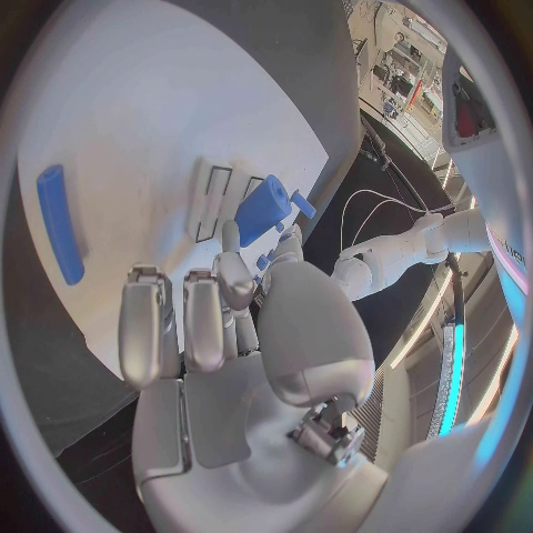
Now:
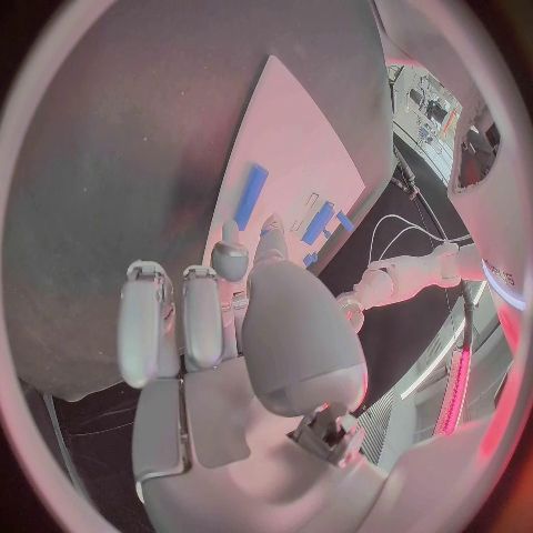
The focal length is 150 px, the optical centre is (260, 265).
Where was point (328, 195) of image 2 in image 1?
[264, 171]
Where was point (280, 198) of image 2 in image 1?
[147, 196]
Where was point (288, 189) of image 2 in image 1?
[157, 175]
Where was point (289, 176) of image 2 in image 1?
[146, 150]
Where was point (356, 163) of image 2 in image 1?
[309, 118]
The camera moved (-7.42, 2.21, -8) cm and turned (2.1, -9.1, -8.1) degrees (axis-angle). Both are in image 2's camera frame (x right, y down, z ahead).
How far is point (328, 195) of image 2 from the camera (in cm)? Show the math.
Same point in image 1: (264, 171)
Lens distortion: too large to triangulate
Depth by eye ≈ 22.4 cm
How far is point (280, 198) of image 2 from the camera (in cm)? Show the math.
Same point in image 1: (147, 196)
Lens distortion: too large to triangulate
Depth by eye ≈ 16.3 cm
